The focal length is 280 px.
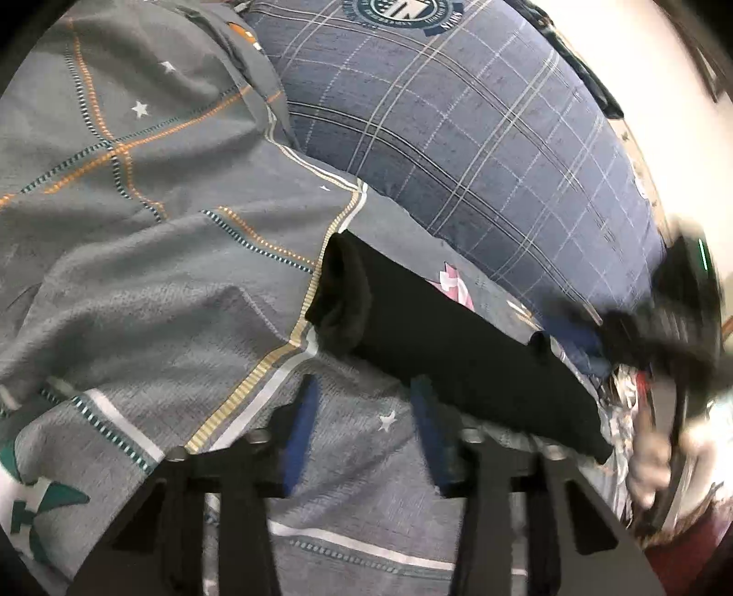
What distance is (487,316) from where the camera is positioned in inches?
13.35

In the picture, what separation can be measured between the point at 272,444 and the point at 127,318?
9.3cm

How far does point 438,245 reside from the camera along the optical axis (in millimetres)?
365

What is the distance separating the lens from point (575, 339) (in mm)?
545

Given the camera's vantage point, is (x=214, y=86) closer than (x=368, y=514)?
No

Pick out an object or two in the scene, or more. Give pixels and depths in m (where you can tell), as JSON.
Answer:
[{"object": "blue plaid pillow", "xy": [458, 137], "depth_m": 0.331}, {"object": "grey patterned bedsheet", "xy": [160, 256], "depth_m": 0.133}, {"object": "black pants", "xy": [439, 339]}]

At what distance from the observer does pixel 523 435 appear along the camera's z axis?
22.9 centimetres

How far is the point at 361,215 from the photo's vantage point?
28.5 cm

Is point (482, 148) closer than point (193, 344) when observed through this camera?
No

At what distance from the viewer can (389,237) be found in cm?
29.6

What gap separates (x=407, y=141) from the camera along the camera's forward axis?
13.18 inches

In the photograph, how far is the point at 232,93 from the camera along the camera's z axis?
188 mm

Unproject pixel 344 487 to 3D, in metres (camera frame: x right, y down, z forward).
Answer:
(-0.011, 0.099, 0.132)

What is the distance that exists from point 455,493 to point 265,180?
0.925 feet

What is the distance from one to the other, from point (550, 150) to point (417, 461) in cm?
48.0

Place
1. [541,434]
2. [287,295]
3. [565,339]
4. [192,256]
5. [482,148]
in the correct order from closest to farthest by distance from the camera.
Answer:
[192,256], [287,295], [541,434], [482,148], [565,339]

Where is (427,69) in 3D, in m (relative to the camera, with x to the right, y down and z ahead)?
(0.087, -0.327, 0.278)

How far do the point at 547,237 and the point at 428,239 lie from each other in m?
0.253
